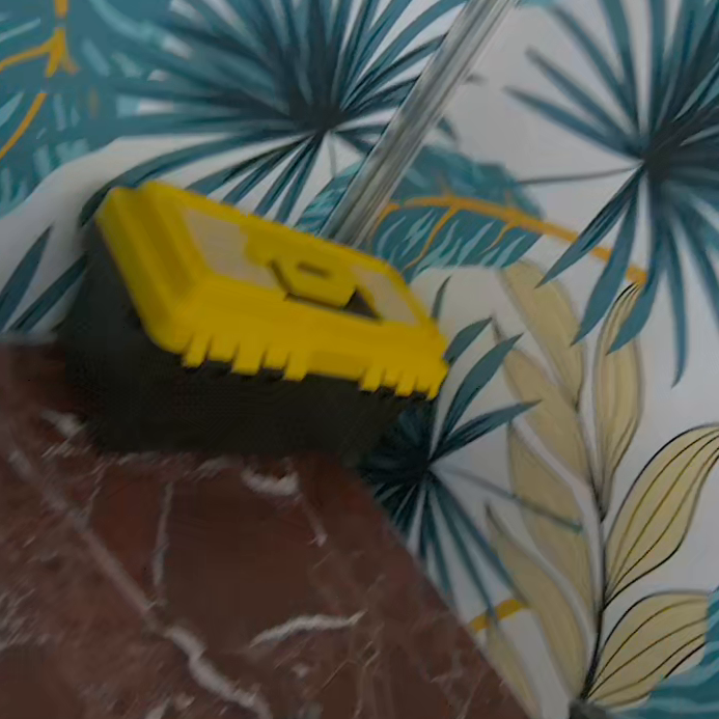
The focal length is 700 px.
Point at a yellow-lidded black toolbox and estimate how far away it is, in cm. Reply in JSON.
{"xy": [248, 339], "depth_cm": 56.6}
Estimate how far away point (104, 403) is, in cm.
57.7
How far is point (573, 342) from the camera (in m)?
0.757
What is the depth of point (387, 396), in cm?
73.6
